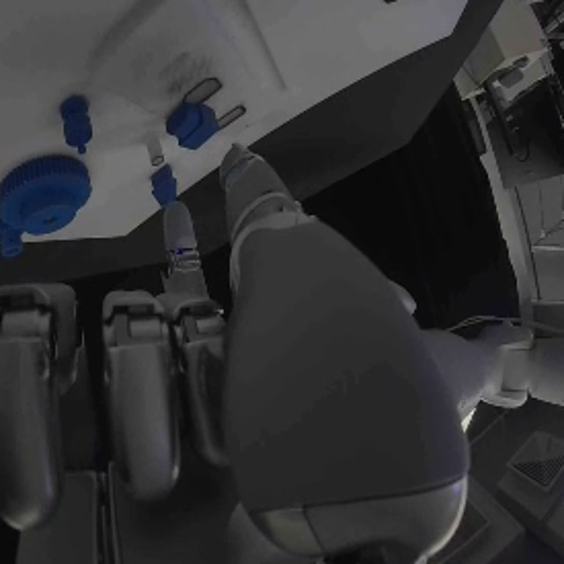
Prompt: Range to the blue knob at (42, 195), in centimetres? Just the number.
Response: 11.6

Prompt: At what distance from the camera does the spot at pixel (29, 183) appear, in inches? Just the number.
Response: 4.1

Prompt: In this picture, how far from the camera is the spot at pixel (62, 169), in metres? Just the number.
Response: 0.116

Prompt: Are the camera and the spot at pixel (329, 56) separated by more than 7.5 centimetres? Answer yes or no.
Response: Yes

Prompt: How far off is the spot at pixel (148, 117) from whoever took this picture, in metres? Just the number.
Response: 0.136

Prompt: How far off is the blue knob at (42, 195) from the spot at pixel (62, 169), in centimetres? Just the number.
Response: 1.9

